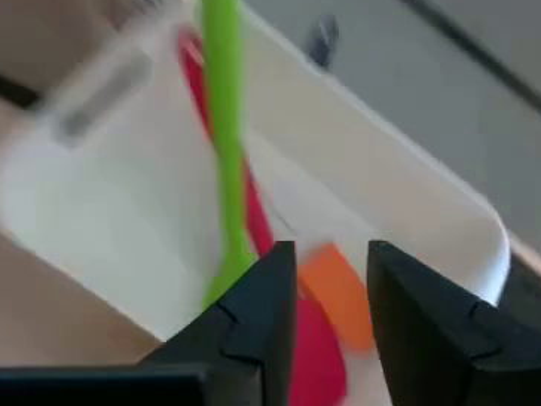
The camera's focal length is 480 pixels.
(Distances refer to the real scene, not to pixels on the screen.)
(1) how far between point column 250, row 161 and point column 317, row 269
No need to be exact.
Solution: 70 mm
(2) How much is the distance from point column 532, row 91 to point column 8, row 356? No need to be exact.
Solution: 1719 mm
(3) Estimate the distance between the camera and the white plastic tub at column 418, row 210. No need to be exact.
Solution: 246 mm
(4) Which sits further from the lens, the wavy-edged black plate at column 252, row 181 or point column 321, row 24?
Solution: not in this picture
